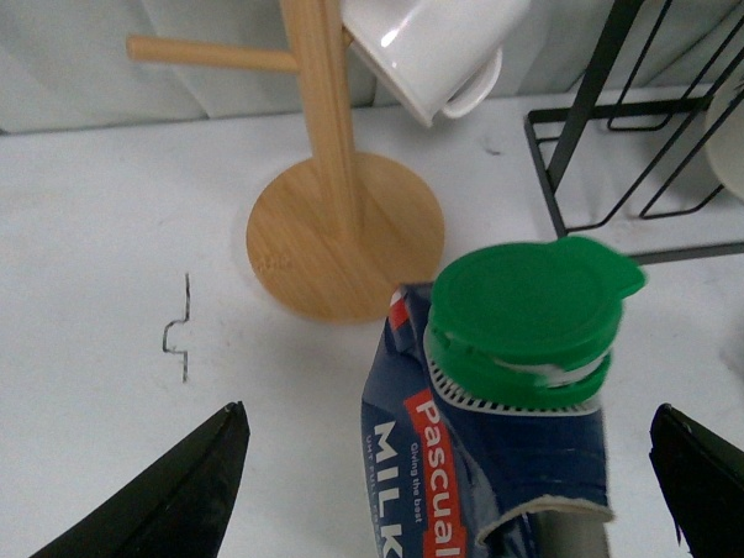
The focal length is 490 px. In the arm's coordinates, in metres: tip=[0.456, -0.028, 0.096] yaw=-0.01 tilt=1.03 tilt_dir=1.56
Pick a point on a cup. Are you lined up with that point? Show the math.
Cup: pixel (434, 49)
Spot straight below the gripper: (438, 407)
Offset right in the picture ≈ 0.005 m
Offset up in the picture ≈ 0.155 m
Picture right, in the arm's axes = (cos(yaw), sin(yaw)) = (cos(-0.01), sin(-0.01)) = (1.000, -0.010)
Picture up, in the arm's axes = (-sin(yaw), cos(yaw)) = (0.010, 1.000)
Move = offset right × picture right + offset up × picture up = 0.005 × (1.000, -0.010) + 0.155 × (0.010, 1.000) = (0.007, 0.155) m
New position = tip + move = (0.456, -0.028) + (0.007, 0.155) = (0.463, 0.127) m
Length of the move = √(0.007² + 0.155²) = 0.155 m
Lined up (within 0.02 m)? 0.155 ≥ 0.02, so no
